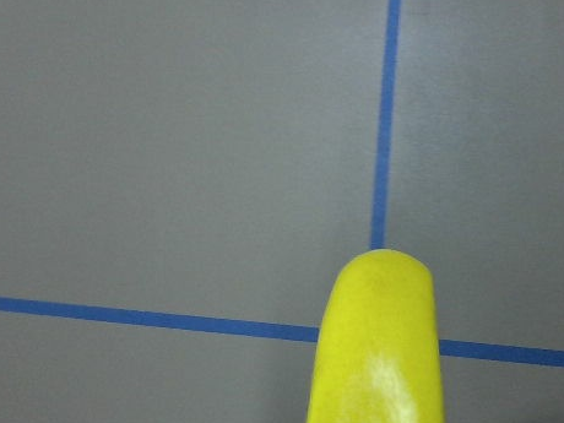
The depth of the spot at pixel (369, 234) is 0.401 metres.
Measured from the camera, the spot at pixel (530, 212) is 0.378 metres away.
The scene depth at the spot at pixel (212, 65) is 0.482 metres.
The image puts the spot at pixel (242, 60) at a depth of 0.476 metres.
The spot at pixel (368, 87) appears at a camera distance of 0.439 metres.
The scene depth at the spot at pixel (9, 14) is 0.557 metres.
